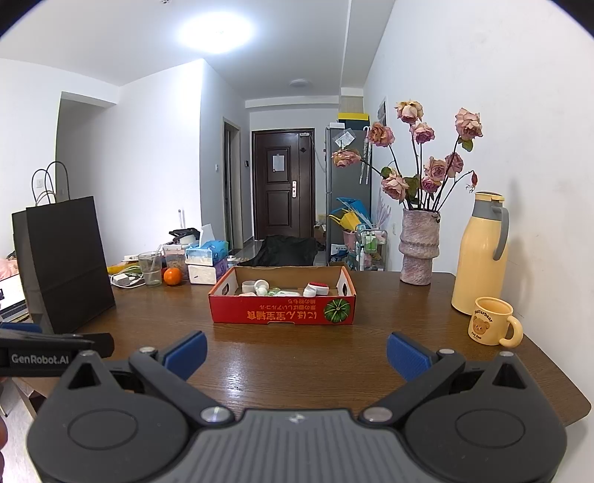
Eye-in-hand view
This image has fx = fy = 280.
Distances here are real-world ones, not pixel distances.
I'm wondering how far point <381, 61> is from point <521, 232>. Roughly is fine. 244 cm
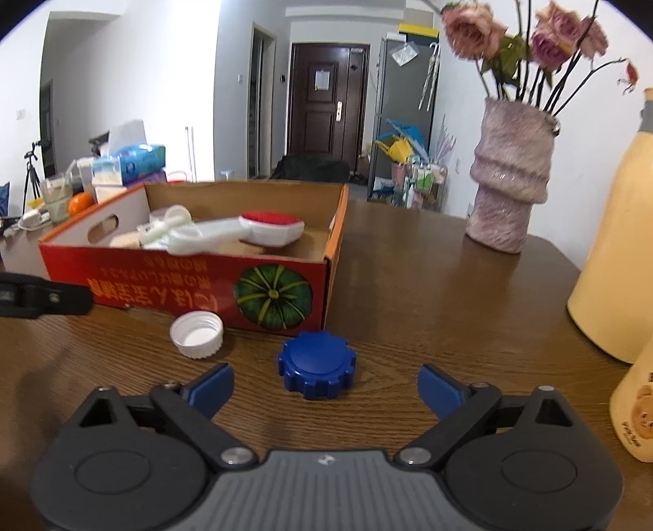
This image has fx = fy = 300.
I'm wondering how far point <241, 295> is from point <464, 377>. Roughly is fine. 18 cm
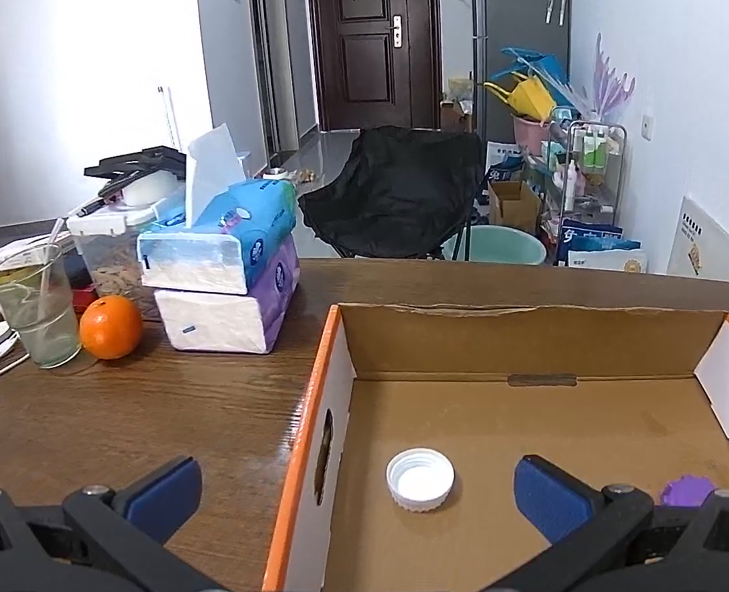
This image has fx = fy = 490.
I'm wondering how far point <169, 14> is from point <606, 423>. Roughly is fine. 276 cm
